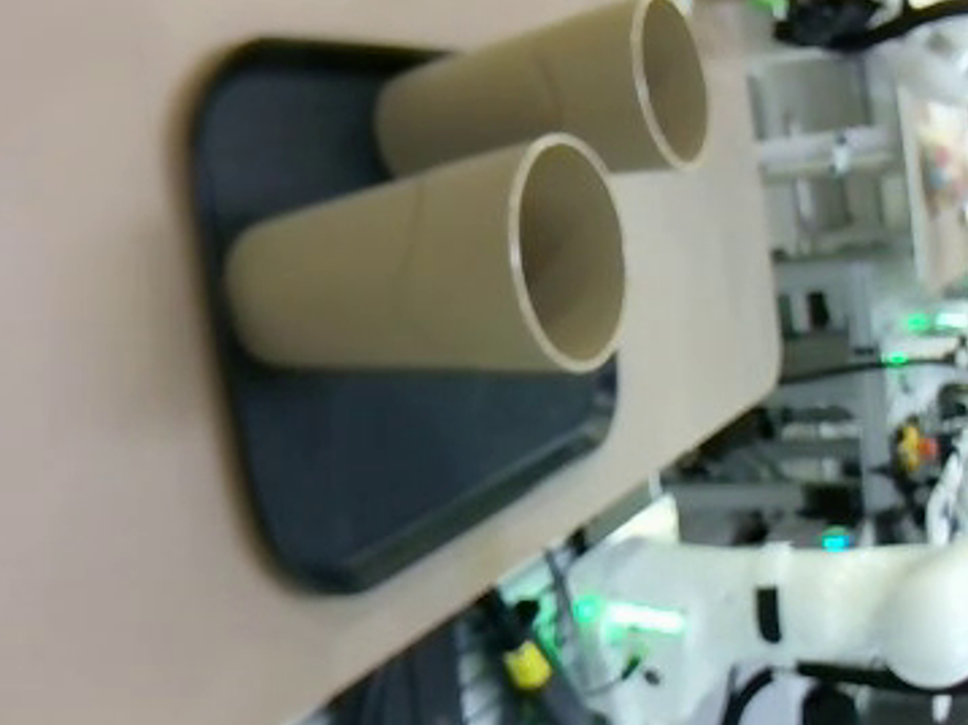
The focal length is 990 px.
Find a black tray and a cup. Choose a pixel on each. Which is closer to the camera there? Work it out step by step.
Black tray: pixel (374, 466), depth ≈ 48.7 cm
Cup: pixel (477, 263), depth ≈ 32.3 cm
Comparison: 32.3 < 48.7
Closer to the camera: cup
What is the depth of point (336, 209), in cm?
37.2
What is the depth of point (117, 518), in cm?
35.3
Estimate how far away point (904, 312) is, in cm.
250.0
